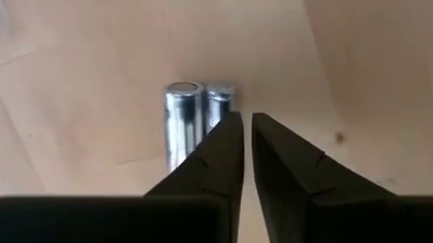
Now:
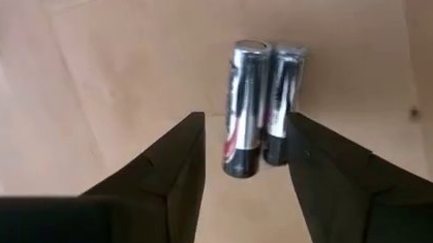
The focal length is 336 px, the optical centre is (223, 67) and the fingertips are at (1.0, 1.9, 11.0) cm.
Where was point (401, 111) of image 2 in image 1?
[328, 136]
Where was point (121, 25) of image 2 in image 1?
[60, 75]
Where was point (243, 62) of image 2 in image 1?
[175, 105]
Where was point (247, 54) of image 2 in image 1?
[178, 97]
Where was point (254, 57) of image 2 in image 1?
[186, 99]
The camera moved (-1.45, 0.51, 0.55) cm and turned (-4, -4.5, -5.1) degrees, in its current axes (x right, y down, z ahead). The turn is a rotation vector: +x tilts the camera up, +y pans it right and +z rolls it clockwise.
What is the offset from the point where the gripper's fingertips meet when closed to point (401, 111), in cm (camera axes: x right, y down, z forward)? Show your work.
Same point in image 1: (328, 136)
Lens distortion: small
With the camera's turn undone = (328, 136) rotated by (4, 4.5, 5.1) degrees = (350, 124)
Disparity in x = 350 - 401 = -51 px
Pixels from centre = 350 - 223 = 127 px
Depth = (focal length * move right - pixels from centre * move ahead) / disparity = (336 * (-1.45) - 127 * 0.55) / (-51) = (-487.2 - 69.85) / (-51) = -557.05 / (-51) = 10.9 cm
Right of the camera = (x - centre x) * depth / focal length = (401 - 223) * 10.9 / 336 = 5.8 cm
Down from the camera = (y - centre y) * depth / focal length = (111 - 67) * 10.9 / 336 = 1.4 cm
From the fingertips = (right, down, depth) - fingertips = (5.8, 1.4, 10.9) - (1.0, 1.9, 11.0) = (4.8, -0.5, -0.1) cm
Between the fingers? maybe
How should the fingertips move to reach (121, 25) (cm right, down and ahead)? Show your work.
Same point in image 1: (60, 75)
Lens distortion: small
With the camera's turn undone = (60, 75) rotated by (4, 4.5, 5.1) degrees = (92, 39)
Disparity in x = 92 - 121 = -29 px
Pixels from centre = 92 - 223 = -131 px
Depth = (focal length * move right - pixels from centre * move ahead) / disparity = (336 * (-1.45) - (-131) * 0.55) / (-29) = (-487.2 - (-72.05)) / (-29) = -415.15 / (-29) = 14.3 cm
Right of the camera = (x - centre x) * depth / focal length = (121 - 223) * 14.3 / 336 = -4.3 cm
Down from the camera = (y - centre y) * depth / focal length = (25 - 67) * 14.3 / 336 = -1.8 cm
From the fingertips = (right, down, depth) - fingertips = (-4.3, -1.8, 14.3) - (1.0, 1.9, 11.0) = (-5.3, -3.7, 3.3) cm
Between the fingers? no
